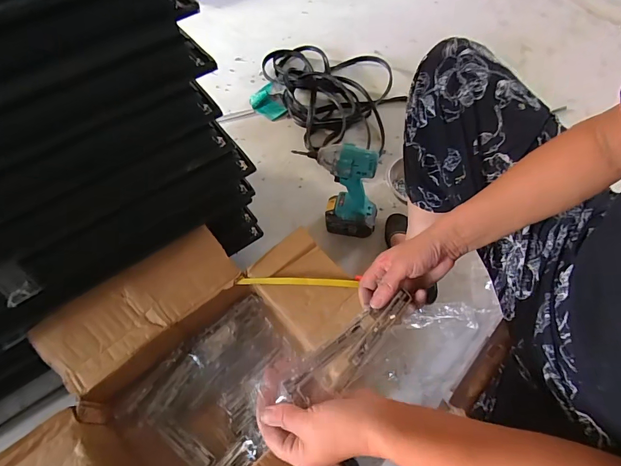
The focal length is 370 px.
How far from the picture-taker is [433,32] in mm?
1456

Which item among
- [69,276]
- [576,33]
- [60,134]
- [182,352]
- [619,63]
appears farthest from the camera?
[576,33]

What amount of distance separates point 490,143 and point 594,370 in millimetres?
313

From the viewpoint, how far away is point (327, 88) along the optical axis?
1236 mm

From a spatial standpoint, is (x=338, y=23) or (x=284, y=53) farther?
(x=338, y=23)

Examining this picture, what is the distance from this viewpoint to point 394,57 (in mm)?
1380

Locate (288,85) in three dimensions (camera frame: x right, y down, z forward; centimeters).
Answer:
(-7.1, -47.4, 120.6)

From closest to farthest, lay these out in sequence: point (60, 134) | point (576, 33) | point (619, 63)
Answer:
point (60, 134), point (619, 63), point (576, 33)

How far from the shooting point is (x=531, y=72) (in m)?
1.293

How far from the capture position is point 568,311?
0.365 metres

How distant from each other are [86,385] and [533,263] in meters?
0.726

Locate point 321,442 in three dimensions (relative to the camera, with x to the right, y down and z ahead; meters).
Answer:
(0.010, 0.182, 0.322)

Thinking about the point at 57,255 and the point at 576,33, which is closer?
the point at 57,255

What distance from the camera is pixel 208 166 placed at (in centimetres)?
60.4

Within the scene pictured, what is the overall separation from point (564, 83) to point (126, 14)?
1.342 metres

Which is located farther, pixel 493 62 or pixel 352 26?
pixel 352 26

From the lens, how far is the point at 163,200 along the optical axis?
0.603 metres

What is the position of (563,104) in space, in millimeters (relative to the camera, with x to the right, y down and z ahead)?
(823, -417, 1181)

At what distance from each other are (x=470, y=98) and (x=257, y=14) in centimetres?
140.5

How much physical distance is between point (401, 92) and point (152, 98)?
36.83 inches

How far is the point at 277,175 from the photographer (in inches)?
43.45

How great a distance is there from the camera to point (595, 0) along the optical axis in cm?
143.3

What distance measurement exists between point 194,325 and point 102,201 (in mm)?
364
